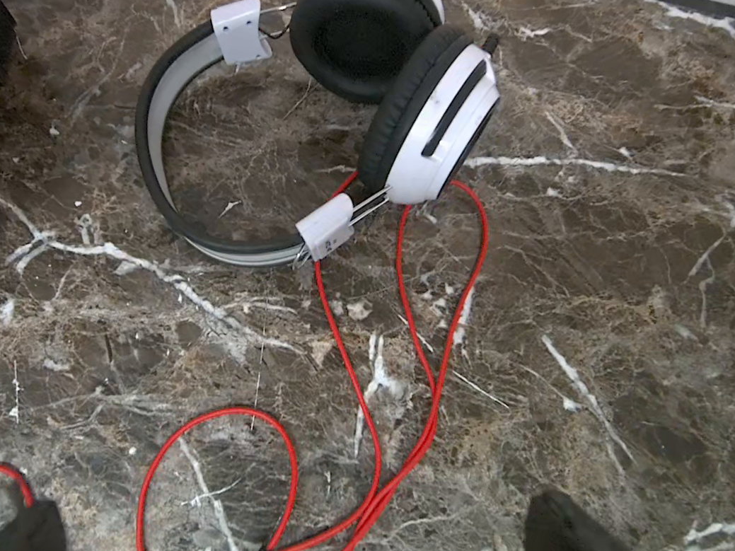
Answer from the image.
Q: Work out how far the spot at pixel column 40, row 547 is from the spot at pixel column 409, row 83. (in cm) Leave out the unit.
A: 24.5
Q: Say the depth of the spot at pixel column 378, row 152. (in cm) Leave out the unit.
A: 27.8
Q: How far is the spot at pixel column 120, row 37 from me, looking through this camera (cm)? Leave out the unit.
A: 33.3
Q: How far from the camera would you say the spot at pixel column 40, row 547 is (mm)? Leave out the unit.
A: 81
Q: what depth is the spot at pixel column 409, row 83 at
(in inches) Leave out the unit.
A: 10.3
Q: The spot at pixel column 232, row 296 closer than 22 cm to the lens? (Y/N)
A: N
